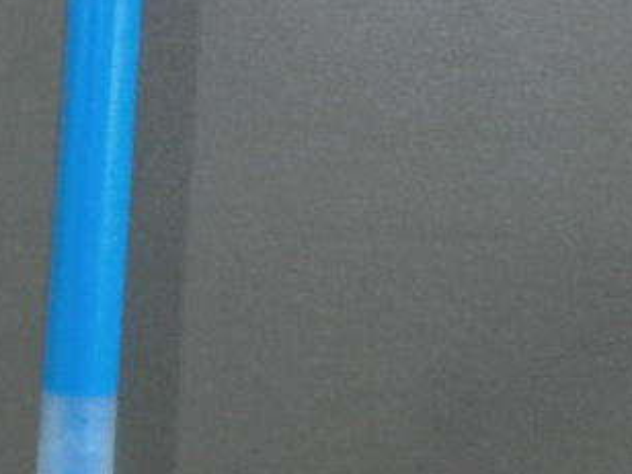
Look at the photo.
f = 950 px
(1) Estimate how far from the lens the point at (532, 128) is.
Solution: Maybe 20.8 cm.
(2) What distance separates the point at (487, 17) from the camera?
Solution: It's roughly 20.9 cm from the lens.
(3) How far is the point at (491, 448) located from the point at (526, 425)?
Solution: Straight line: 0.9 cm.
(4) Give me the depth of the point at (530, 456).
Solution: Depth: 20.5 cm.
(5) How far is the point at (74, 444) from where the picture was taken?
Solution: I'd estimate 18.9 cm.
